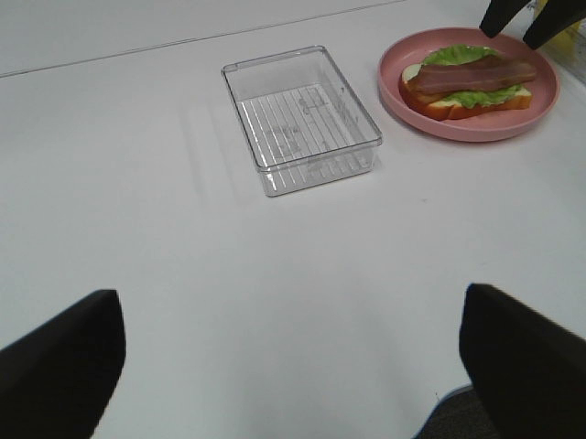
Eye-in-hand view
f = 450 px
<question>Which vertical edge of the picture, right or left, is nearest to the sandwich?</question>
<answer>right</answer>
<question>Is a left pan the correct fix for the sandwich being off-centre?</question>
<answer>no</answer>
